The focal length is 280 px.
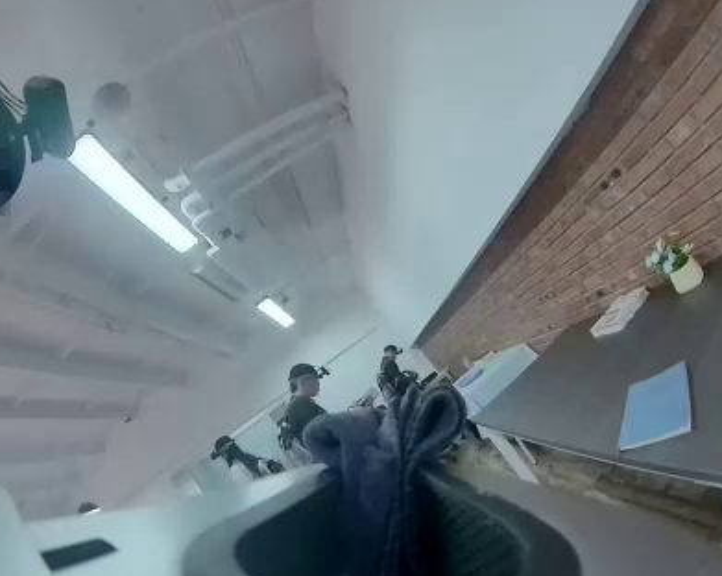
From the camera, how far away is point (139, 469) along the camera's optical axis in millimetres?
3857

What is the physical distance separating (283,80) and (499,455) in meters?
3.519

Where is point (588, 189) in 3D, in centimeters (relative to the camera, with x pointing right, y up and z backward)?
(87.9, 42.1, -88.9)

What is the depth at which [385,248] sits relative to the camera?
3.006 m

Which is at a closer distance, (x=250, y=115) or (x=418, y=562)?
(x=418, y=562)

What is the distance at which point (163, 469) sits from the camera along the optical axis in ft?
13.176

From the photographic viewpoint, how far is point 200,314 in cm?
379.3

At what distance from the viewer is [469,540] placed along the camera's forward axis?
0.189 ft

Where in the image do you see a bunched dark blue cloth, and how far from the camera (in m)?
[390,469], 0.082 m

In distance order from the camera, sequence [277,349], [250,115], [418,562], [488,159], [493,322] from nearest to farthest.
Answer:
1. [418,562]
2. [488,159]
3. [250,115]
4. [493,322]
5. [277,349]

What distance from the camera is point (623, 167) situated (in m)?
0.712

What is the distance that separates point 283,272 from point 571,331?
2933 millimetres

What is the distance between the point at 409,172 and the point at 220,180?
123.2cm

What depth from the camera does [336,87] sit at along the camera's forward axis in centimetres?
181.4

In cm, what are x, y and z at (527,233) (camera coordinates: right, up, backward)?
(86.7, 30.8, -133.0)

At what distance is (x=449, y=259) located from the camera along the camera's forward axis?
1953 millimetres

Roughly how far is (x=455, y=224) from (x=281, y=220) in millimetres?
2036

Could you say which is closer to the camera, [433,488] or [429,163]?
[433,488]
